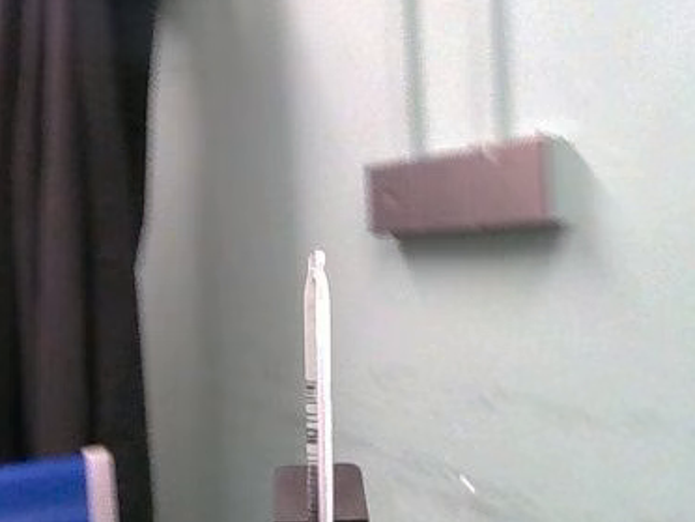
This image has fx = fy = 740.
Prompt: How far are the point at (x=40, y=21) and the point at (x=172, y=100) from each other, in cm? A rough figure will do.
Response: 41

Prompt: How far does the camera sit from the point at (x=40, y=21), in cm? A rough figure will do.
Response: 106

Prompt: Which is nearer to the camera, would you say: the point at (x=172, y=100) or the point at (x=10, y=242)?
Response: point at (x=10, y=242)

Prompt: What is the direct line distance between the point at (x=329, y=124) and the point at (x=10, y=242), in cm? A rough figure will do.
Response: 54

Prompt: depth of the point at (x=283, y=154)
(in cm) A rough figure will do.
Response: 115

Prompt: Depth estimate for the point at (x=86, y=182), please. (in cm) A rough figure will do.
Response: 101

